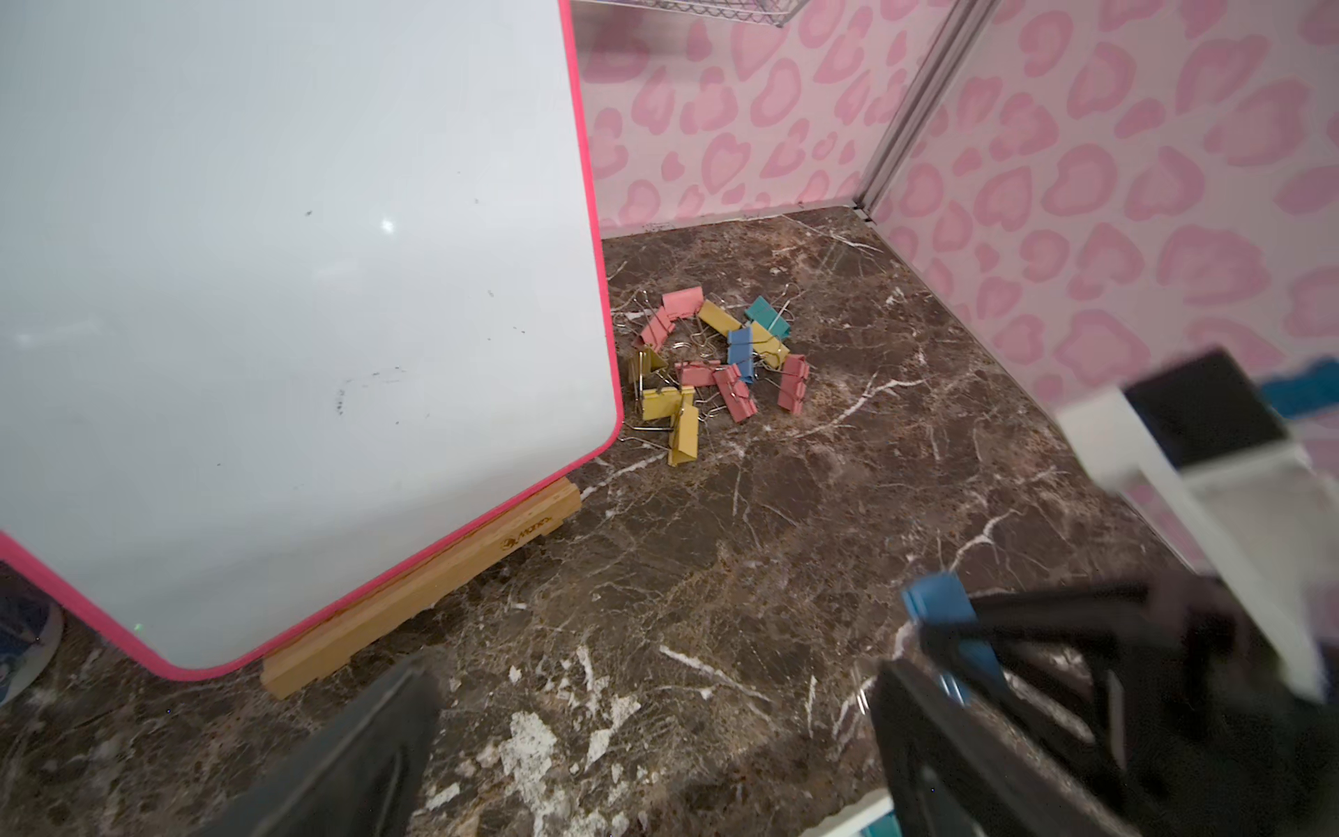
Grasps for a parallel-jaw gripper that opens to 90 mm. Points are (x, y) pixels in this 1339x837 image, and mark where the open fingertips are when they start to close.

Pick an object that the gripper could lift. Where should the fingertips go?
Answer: [[660, 430], [706, 429]]

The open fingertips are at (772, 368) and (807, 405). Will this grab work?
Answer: Yes

